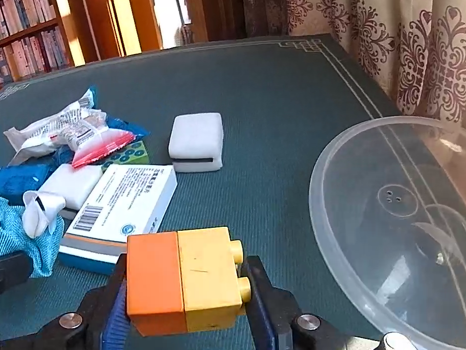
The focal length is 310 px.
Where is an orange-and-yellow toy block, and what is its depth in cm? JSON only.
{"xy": [182, 282], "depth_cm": 10.1}
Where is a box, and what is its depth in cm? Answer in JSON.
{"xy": [130, 198], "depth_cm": 23.6}
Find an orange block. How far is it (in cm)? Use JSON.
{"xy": [155, 300], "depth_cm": 9.6}
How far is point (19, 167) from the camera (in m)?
0.304
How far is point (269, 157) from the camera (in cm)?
27.7
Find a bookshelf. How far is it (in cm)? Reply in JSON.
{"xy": [32, 31], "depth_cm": 124.9}
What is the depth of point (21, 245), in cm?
14.7
